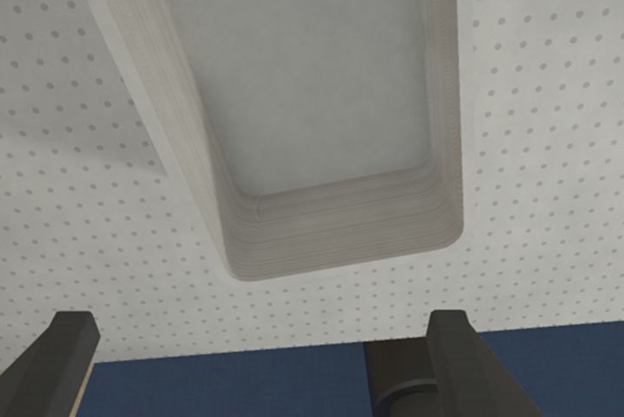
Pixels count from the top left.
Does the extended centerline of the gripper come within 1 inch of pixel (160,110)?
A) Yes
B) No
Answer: B) No
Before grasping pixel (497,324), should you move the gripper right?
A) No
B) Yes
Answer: B) Yes
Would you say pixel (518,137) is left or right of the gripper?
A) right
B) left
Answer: A) right
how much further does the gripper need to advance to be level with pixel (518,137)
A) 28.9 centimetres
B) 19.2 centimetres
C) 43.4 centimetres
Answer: B) 19.2 centimetres
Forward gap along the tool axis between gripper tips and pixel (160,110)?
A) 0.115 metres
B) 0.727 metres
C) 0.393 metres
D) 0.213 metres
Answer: A) 0.115 metres
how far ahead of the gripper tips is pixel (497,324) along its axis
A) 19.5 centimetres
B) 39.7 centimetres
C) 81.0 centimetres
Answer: A) 19.5 centimetres
